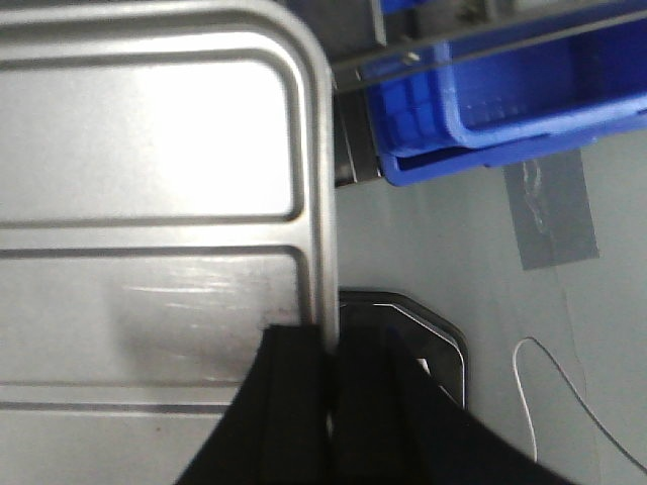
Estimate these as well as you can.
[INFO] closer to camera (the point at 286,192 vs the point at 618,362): The point at 286,192
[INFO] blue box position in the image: 505,91
